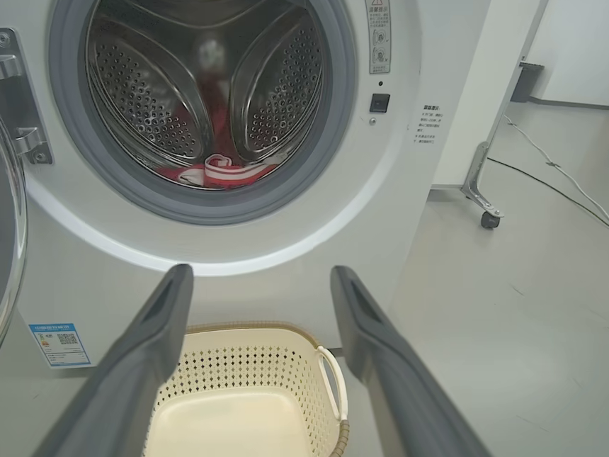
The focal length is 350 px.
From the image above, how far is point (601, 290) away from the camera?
3.155 feet

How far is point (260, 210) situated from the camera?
0.454 meters

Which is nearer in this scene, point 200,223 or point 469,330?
point 200,223

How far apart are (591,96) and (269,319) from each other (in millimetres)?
3843

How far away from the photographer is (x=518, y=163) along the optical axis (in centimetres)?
177.7

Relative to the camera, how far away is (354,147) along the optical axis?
0.441 meters

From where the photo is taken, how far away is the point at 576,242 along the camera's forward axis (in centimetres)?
117.0

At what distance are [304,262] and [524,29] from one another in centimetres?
97.3

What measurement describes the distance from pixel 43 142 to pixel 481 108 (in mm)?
1150

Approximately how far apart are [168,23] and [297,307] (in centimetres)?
55.9

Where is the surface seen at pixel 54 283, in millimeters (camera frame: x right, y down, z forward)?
(-336, 75, 425)

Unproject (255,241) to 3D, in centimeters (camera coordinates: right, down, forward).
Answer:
(-6.9, 2.0, 48.0)

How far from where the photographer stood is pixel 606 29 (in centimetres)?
286.4

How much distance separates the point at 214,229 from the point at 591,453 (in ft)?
2.272

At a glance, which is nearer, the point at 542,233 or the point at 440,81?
the point at 440,81

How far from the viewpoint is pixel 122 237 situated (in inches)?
17.07

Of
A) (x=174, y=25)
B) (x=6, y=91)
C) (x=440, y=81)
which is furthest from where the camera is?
(x=174, y=25)

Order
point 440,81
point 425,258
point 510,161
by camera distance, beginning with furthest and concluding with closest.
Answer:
point 510,161 → point 425,258 → point 440,81

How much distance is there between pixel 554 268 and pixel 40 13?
123.0cm

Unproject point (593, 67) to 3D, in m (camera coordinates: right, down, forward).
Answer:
(2.362, -1.319, 3.023)

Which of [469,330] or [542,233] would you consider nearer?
[469,330]

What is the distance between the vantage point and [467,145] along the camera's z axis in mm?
1179

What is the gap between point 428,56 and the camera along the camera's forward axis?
383 mm
